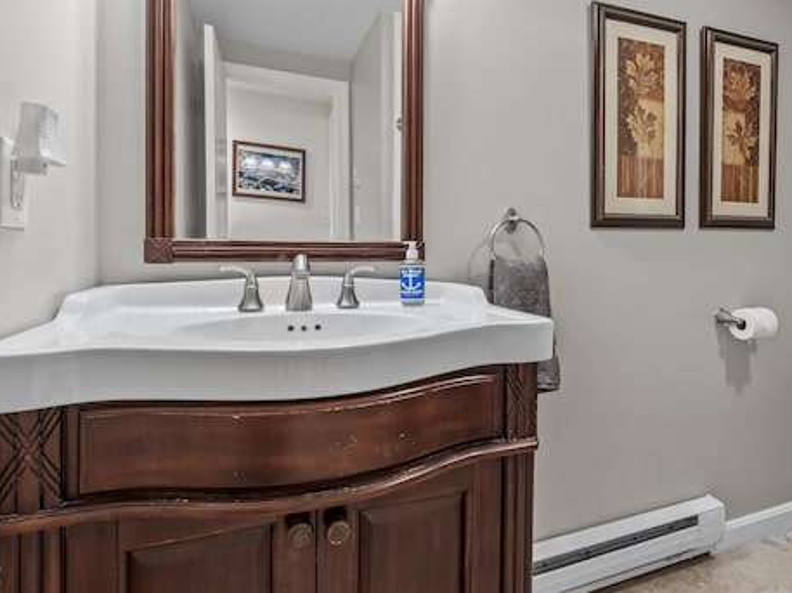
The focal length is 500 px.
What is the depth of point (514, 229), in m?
1.44
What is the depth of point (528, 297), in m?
1.34
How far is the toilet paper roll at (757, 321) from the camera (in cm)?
168.3
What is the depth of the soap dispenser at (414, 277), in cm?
120.7
